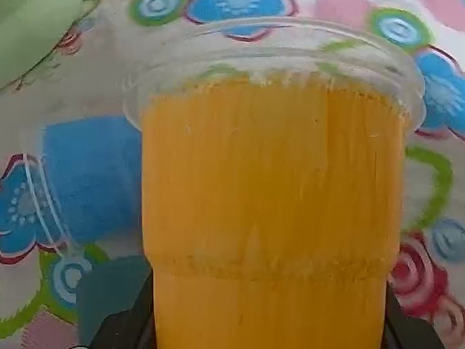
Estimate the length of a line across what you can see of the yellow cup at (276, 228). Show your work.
Physical size ≈ 5.4 cm
Opposite edges: (143, 233), (400, 225)
Size in the image = √((400 − 143)² + (233 − 225)²) = 257 px
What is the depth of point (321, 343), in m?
0.075
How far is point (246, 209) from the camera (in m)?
0.075
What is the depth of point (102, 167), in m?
0.193
